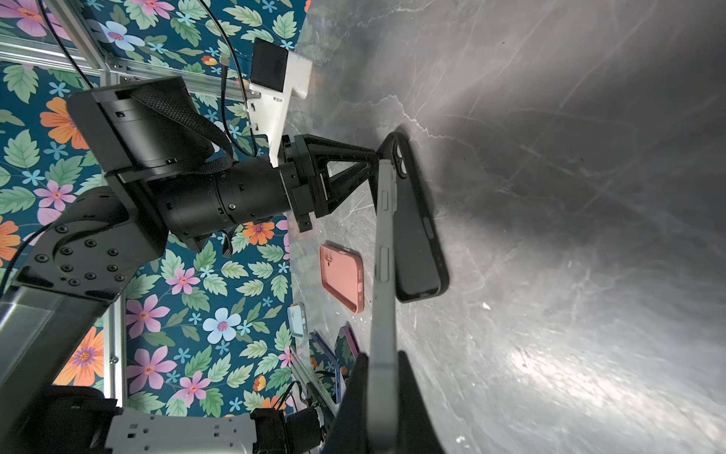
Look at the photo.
Query: Determine whether the spot at pixel (101, 419) is positioned at a distance of less than 7.1 inches from the camera.
Result: No.
Query: Depth order question: does the spot at pixel (241, 33) come after the spot at pixel (332, 391) going away from the camera?
Result: Yes.
Query: Of the spot at pixel (174, 198) and the spot at pixel (513, 22), which is a longer way from the camera?
Result: The spot at pixel (174, 198).
Query: Report the depth value at the spot at pixel (442, 51). (Unit: inches) Roughly is fine.
Result: 8 inches.
